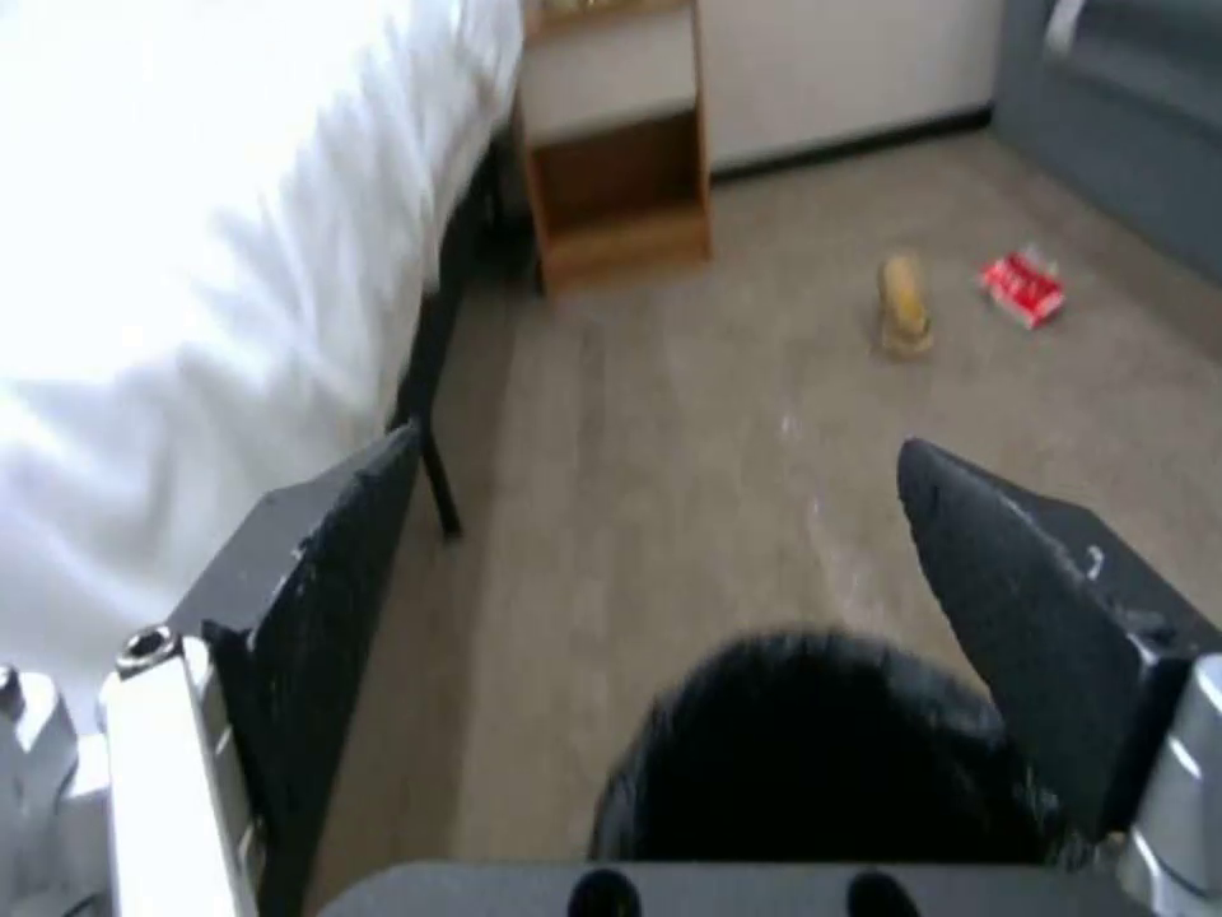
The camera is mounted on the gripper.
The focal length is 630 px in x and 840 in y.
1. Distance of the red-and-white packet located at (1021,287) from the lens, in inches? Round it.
roughly 44 inches
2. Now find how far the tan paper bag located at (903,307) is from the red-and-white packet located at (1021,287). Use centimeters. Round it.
roughly 25 centimeters
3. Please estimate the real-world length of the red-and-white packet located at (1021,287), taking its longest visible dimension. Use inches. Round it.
roughly 6 inches
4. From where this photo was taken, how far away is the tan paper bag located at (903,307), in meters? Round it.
roughly 1.08 meters
